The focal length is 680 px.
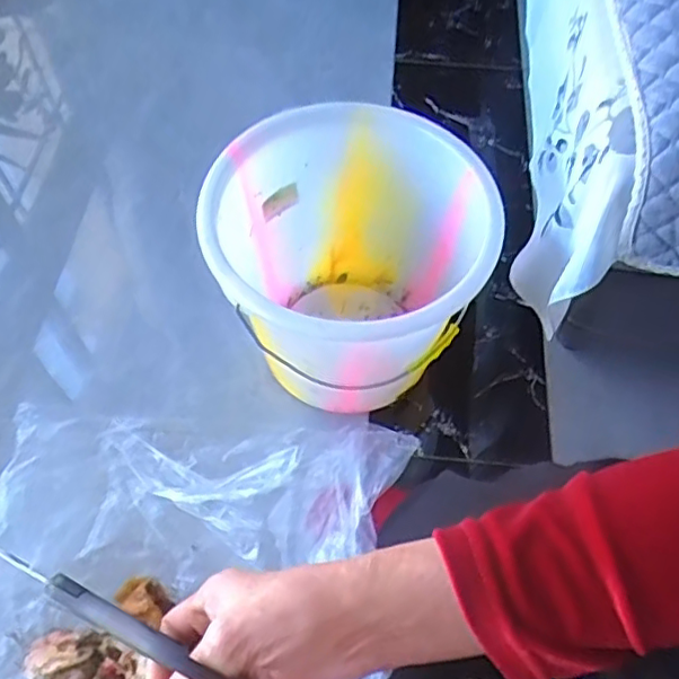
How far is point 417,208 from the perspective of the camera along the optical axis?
0.89 metres

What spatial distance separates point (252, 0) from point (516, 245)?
70.6cm

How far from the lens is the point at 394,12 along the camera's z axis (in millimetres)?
1306

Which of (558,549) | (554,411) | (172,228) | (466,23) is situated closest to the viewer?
(558,549)

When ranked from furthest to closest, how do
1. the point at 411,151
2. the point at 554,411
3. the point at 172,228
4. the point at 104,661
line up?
the point at 172,228, the point at 554,411, the point at 411,151, the point at 104,661

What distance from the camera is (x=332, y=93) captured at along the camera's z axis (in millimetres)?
1200

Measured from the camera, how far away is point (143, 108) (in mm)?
1282

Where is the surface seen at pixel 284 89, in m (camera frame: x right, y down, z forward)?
(-0.097, -0.443, 1.212)

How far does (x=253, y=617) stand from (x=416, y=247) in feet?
2.26

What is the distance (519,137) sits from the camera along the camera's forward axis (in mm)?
1113

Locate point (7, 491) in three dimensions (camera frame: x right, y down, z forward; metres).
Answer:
(-0.369, 0.168, 0.759)

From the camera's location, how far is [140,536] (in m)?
0.81

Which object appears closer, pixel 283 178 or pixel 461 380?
pixel 283 178

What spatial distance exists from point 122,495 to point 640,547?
2.115ft

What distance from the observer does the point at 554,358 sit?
915mm

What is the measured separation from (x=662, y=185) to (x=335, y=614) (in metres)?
0.49

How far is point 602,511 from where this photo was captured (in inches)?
13.19

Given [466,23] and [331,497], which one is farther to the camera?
[466,23]

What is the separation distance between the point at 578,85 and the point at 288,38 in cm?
68.3

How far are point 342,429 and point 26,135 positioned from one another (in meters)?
1.30

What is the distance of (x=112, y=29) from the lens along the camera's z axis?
4.238 feet

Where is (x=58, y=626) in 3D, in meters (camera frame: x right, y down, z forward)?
(-0.320, 0.327, 0.778)
